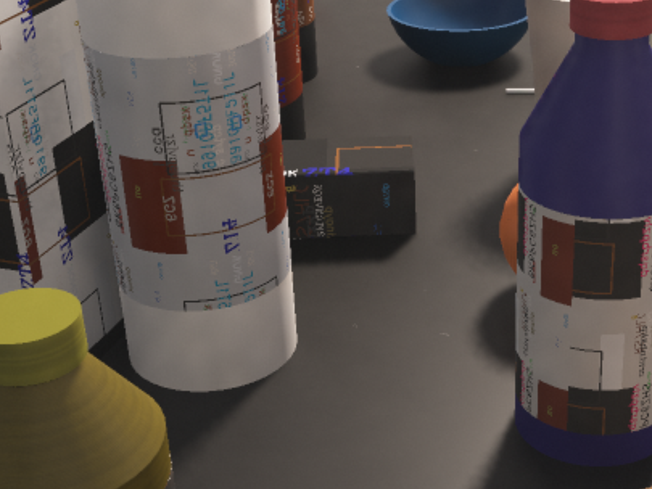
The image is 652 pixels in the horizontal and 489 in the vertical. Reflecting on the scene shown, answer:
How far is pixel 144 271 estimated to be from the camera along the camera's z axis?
21.12 inches

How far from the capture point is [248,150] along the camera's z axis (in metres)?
0.516

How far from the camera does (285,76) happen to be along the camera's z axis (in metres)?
0.740

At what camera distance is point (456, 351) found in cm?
57.3

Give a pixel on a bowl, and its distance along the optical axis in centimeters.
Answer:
[459, 15], 96.1 centimeters

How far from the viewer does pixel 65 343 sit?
343 mm

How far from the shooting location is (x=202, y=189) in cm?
51.3

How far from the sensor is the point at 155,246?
527mm

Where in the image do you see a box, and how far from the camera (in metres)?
(13, 123), 0.502 metres

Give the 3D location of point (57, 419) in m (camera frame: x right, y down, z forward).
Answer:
(-0.071, 0.046, 0.344)

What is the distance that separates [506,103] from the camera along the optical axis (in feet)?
2.764

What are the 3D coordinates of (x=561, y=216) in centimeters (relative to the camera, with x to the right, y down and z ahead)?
(8.3, -1.0, 45.0)
